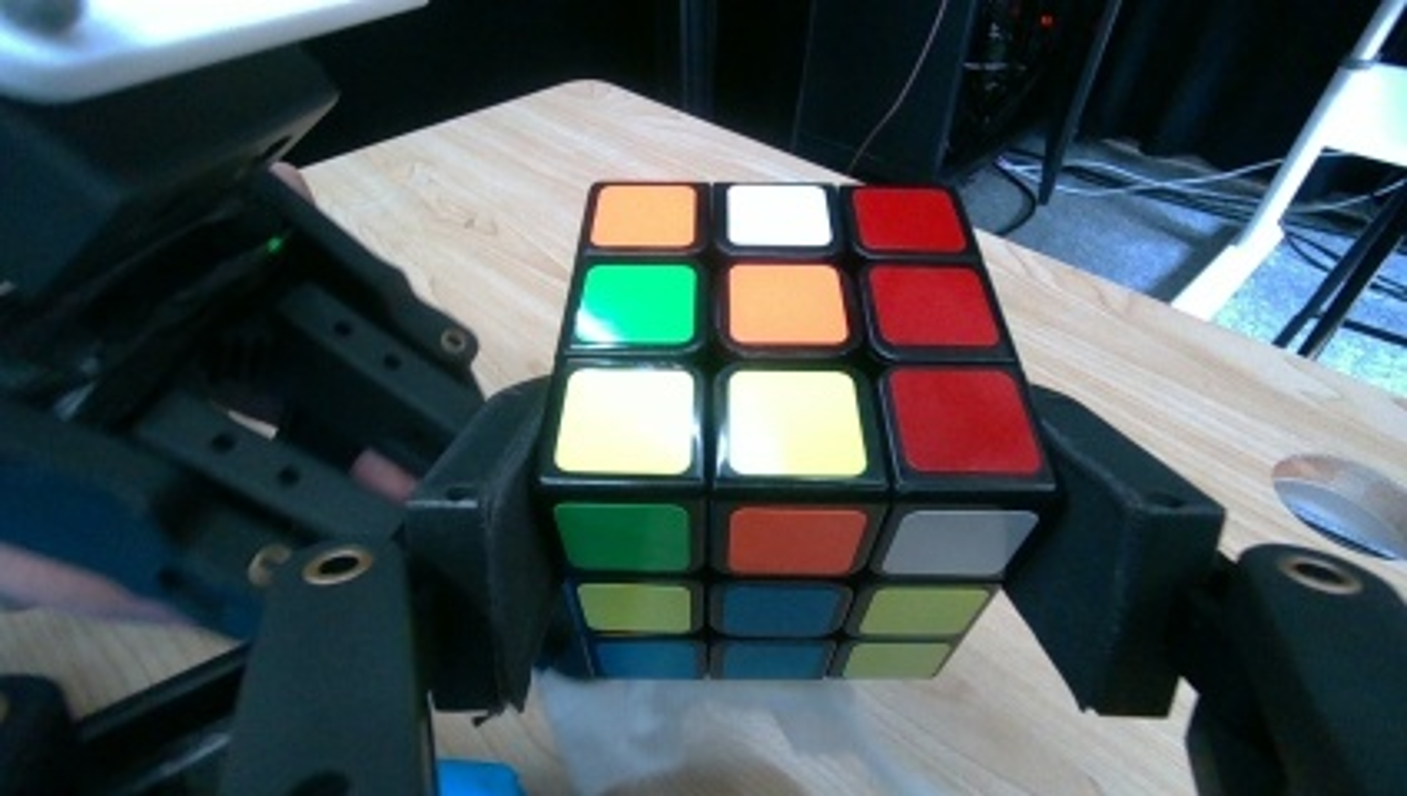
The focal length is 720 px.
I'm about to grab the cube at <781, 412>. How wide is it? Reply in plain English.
To fit around the cube at <781, 412>, the fingers should spread 2.0 in.
